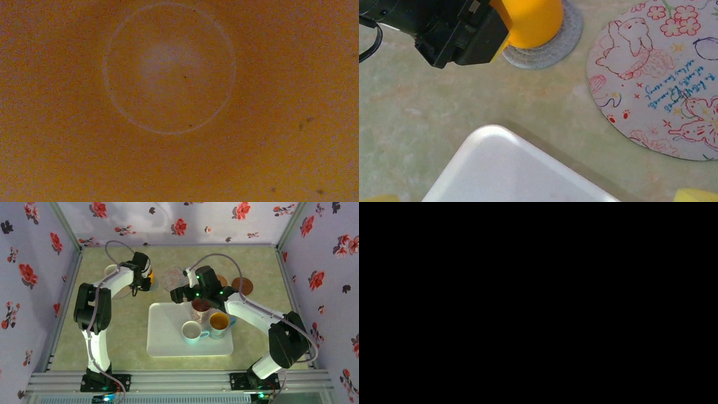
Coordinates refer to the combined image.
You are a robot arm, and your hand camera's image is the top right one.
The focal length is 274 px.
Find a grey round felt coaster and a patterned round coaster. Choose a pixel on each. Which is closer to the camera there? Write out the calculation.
Grey round felt coaster: at (547, 53), depth ~ 31.7 cm
Patterned round coaster: at (677, 76), depth ~ 26.0 cm
Compare the depths: 26.0 < 31.7
Answer: patterned round coaster
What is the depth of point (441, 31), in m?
0.208
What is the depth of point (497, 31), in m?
0.243
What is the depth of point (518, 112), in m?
0.303
